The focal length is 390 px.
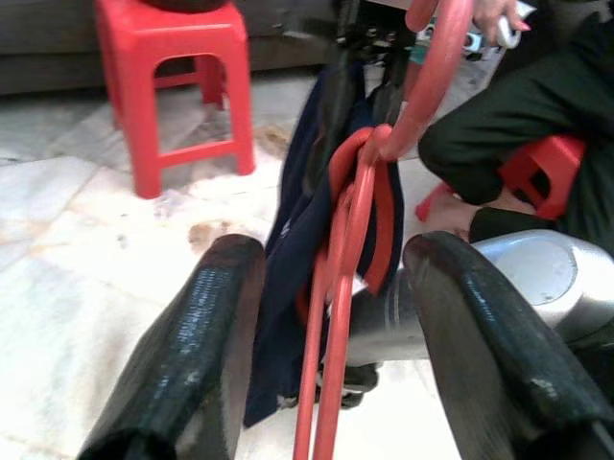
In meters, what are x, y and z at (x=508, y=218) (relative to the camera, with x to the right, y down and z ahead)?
(0.429, -0.027, 0.835)

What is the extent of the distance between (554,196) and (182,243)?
0.84m

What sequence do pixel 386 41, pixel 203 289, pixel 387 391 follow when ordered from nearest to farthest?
pixel 203 289
pixel 386 41
pixel 387 391

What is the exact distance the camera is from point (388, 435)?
79.6cm

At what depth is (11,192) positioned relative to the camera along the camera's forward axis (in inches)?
36.49

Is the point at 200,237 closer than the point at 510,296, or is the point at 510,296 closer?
the point at 510,296

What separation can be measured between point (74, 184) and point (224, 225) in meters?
0.39

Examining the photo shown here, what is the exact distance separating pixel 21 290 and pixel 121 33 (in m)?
0.57

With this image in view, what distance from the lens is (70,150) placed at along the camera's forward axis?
40.20 inches

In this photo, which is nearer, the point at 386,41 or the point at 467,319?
the point at 467,319

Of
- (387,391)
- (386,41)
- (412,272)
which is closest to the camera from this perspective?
(412,272)

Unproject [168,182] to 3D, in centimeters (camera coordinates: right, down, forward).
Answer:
(-37.5, -13.0, 102.8)

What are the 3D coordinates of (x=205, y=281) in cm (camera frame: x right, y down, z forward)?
(-1.8, 0.9, 6.9)

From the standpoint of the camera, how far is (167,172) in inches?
41.18

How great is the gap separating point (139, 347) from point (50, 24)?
1.10 metres

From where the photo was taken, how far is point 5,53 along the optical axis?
0.87m

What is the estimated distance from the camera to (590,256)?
0.29 metres

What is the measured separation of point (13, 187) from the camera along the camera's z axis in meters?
0.93

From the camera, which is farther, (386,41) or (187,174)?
(187,174)

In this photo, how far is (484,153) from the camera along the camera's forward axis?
0.81 metres

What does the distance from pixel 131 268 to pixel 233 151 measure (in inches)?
15.45

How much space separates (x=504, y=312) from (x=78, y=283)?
3.109 ft

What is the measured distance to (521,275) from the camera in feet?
1.00
